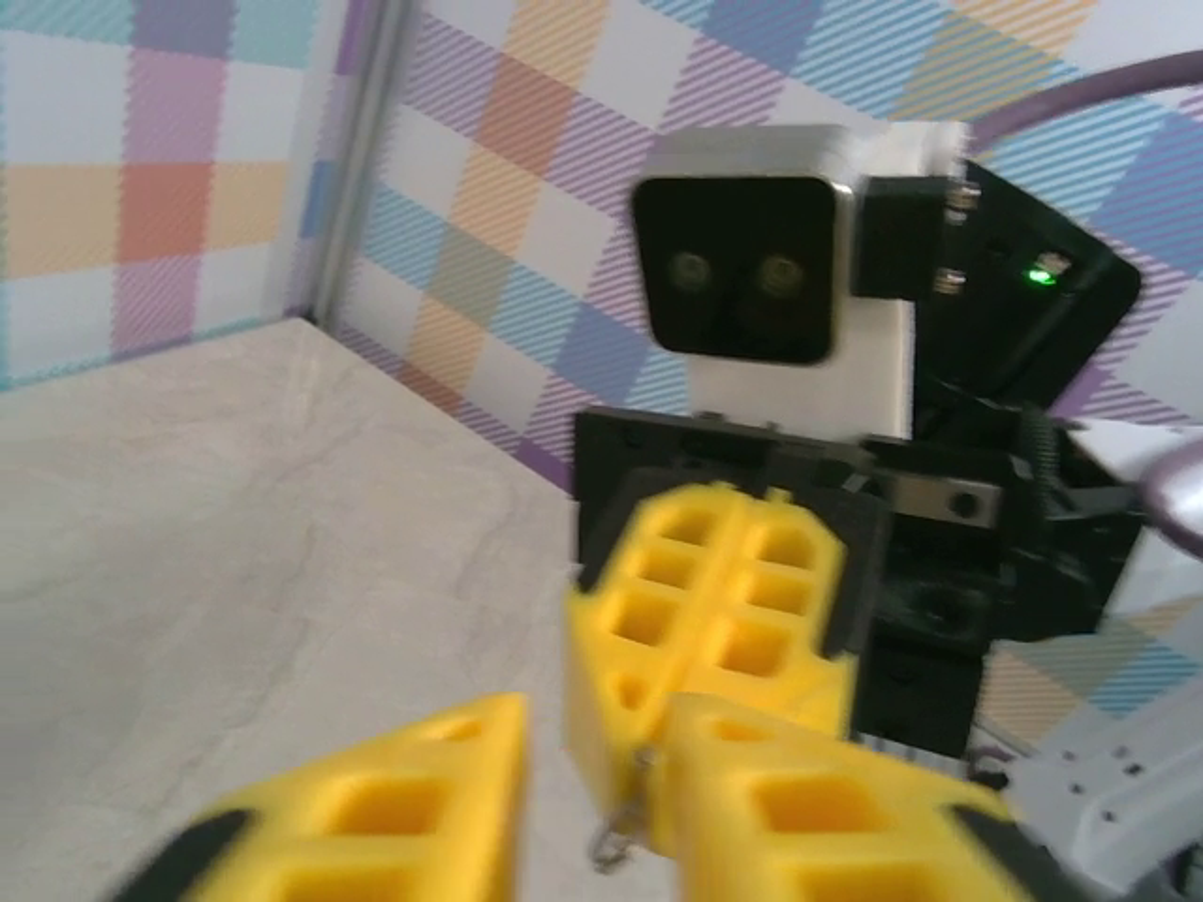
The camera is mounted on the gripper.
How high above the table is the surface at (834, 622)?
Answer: about 35.0 cm
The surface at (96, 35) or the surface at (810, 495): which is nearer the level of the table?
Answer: the surface at (96, 35)
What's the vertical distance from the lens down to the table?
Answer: about 41.5 cm
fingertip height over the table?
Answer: about 34.2 cm
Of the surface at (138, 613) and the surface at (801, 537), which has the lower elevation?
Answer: the surface at (138, 613)
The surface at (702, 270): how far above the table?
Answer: about 38.0 cm
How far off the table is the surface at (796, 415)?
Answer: about 35.7 cm
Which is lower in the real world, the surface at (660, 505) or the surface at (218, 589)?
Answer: the surface at (218, 589)
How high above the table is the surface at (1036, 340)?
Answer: about 38.9 cm
